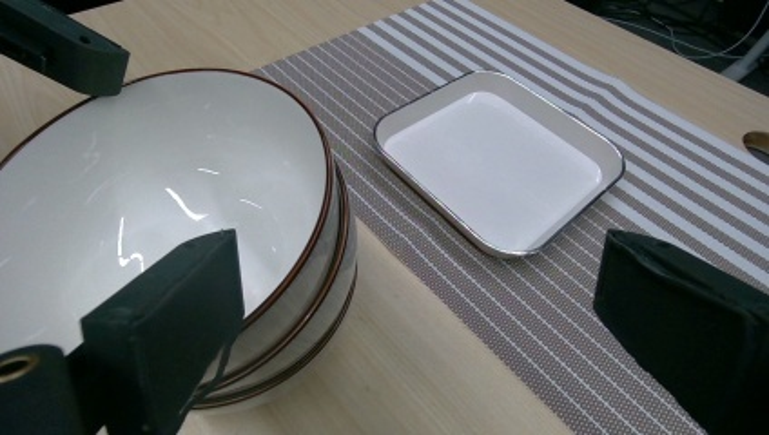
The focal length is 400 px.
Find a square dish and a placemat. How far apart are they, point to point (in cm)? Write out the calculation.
Square dish: pixel (508, 165), depth ≈ 30.6 cm
Placemat: pixel (690, 194), depth ≈ 30.4 cm
Difference across the image ≈ 14.3 cm
Depth difference = 30.6 − 30.4 = 0.2 cm
Total distance = √(difference across the image² + depth difference²) = √(14.3² + 0.2²) = 14.3 cm
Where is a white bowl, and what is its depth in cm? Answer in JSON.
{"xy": [187, 158], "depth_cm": 16.8}
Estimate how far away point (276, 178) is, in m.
0.164
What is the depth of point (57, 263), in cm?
14.9
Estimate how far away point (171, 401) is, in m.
0.063
